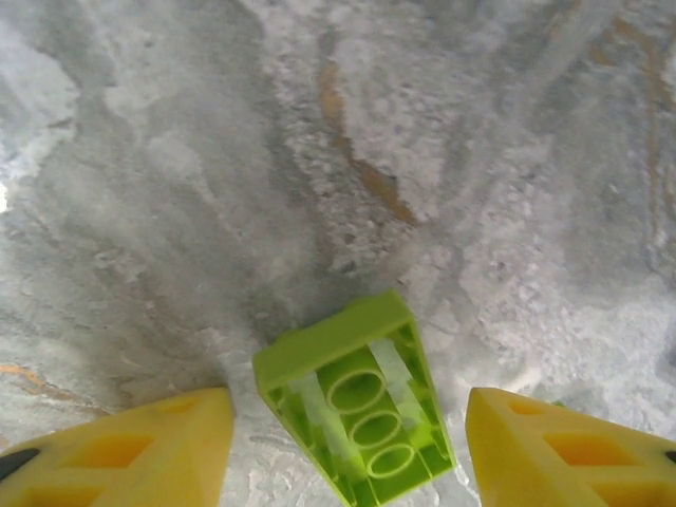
For this image, determine the depth of point (436, 402). Measure in mm. -> 97mm
Tell me the distance between the camera and point (244, 301). Measure in mm. -> 80mm
closer to camera: point (365, 247) or point (565, 268)? -> point (365, 247)
I'd like the distance from the camera to point (382, 370). Measure in mm. -> 101mm
Camera-to-green brick seen at (359, 402) range, in mm? -> 88mm
What is the distance between the camera and point (399, 85), in mm? -> 68mm
Tell me the distance from the viewpoint to point (335, 418). Measure in mm. -> 96mm
